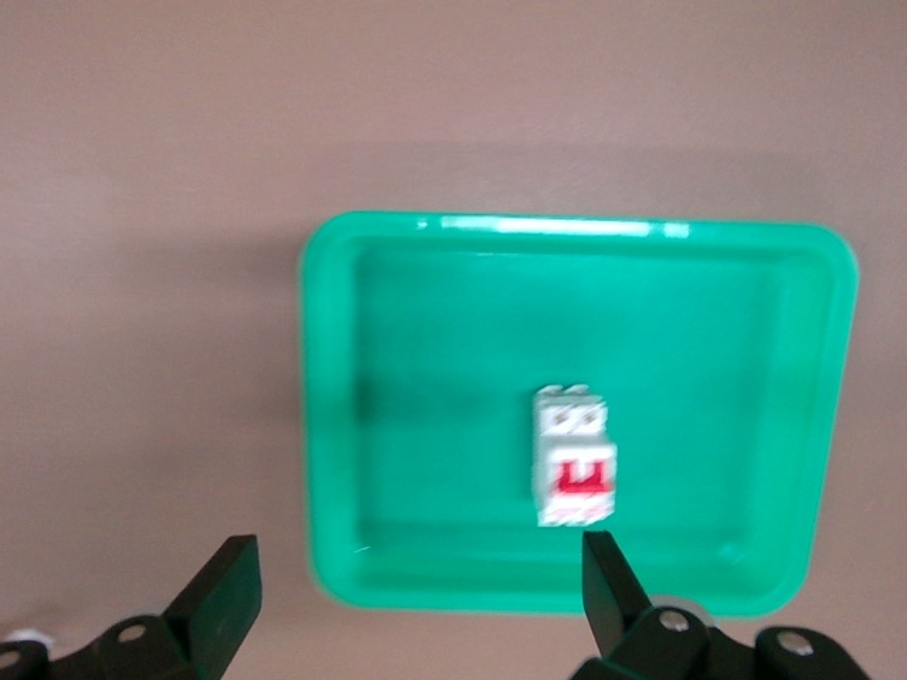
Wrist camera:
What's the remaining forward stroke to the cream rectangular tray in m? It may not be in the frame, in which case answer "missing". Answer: missing
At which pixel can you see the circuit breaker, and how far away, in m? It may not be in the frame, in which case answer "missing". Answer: (574, 458), 0.310m
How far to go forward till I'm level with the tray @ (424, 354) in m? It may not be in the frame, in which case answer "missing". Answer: 0.203m
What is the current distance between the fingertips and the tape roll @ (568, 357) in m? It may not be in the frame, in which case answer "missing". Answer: missing
